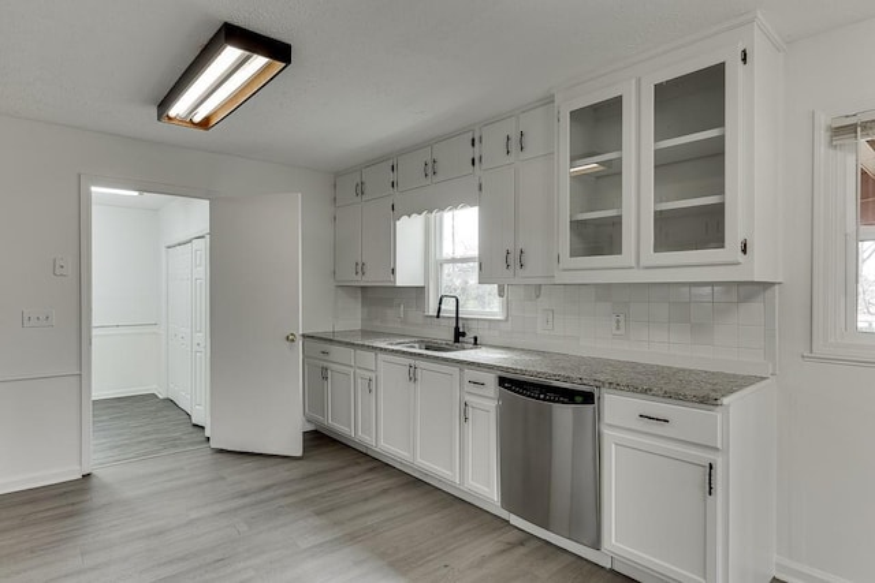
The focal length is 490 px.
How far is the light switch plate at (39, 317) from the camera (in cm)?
329.7
